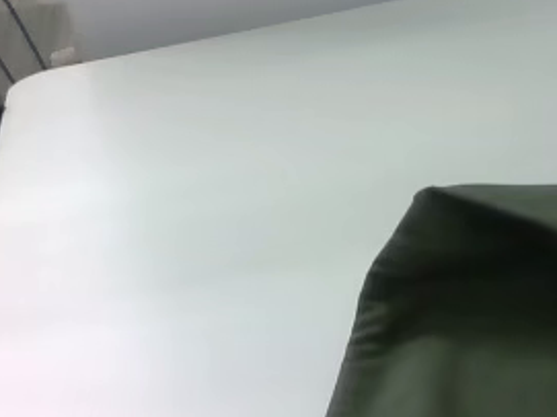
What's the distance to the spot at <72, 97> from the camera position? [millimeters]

About 757 mm from the camera.

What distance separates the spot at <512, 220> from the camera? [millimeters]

Close to 475 mm.

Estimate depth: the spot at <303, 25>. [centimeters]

Estimated at 80.4 cm.

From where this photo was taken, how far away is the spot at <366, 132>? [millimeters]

Roughly 636 mm.

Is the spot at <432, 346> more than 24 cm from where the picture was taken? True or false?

True.

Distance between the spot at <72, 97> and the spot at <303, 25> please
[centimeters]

Roughly 15.5 cm.

